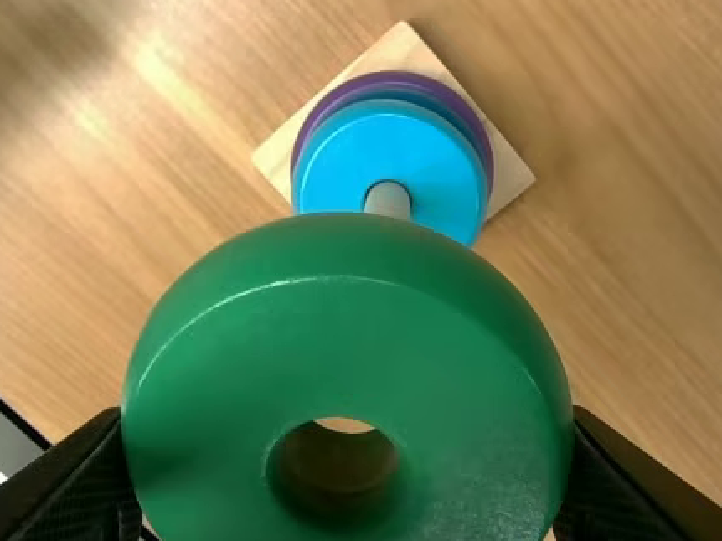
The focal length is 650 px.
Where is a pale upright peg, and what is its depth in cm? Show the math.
Location: (387, 200)
Opposite edges: (365, 194), (411, 203)
Size in the image = √((411 − 365)² + (203 − 194)²) = 47 px
Physical size ≈ 1.4 cm
Distance = focal length × physical size / size in the image = 650 × 1.4 / 47 = 19.4 cm
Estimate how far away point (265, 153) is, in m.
0.27
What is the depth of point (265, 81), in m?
0.28
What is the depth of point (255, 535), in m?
0.08
